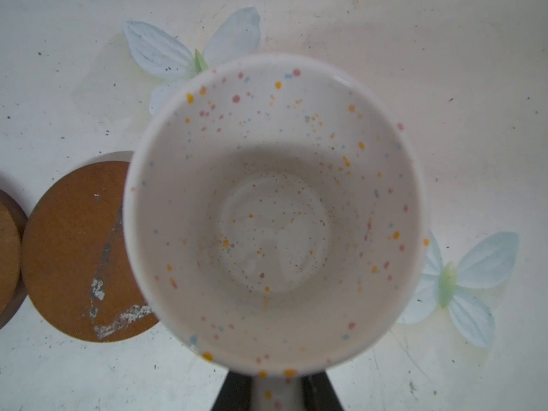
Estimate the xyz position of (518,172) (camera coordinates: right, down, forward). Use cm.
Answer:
(19.9, -2.5, 18.7)

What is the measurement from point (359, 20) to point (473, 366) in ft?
0.880

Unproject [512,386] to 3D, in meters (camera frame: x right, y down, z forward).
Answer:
(0.178, 0.125, 0.162)

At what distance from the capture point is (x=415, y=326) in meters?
0.165

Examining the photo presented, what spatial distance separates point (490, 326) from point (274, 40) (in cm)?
26.6

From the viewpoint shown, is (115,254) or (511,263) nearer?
(115,254)

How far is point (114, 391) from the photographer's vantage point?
5.81 inches

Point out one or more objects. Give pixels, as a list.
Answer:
- speckled white mug (274,213)

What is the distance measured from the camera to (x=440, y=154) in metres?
0.185

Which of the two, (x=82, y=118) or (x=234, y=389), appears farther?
(x=82, y=118)

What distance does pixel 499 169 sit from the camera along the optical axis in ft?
0.611

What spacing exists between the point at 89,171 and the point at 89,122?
0.135ft

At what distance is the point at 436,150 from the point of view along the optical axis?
0.186m

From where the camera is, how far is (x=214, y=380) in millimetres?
152

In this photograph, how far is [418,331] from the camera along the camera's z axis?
164mm

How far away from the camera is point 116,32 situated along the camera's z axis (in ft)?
0.608

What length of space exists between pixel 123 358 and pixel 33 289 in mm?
69
